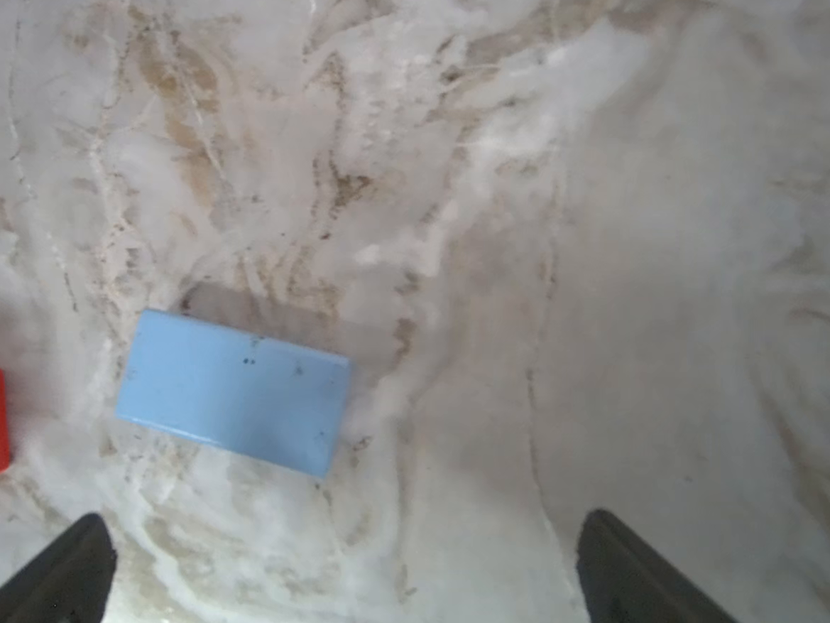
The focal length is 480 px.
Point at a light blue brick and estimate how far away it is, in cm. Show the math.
Location: (233, 393)
Endpoints: (127, 360), (341, 420)
Apparent size = sqrt((341 - 127)^2 + (420 - 360)^2) = 222 px
Actual size: about 6.1 cm
Depth = focal length * actual size / apparent size = 480 * 6.1 / 222 = 13.2 cm
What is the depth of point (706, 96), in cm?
14.2
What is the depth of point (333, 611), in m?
0.131
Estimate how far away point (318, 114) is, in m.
0.153
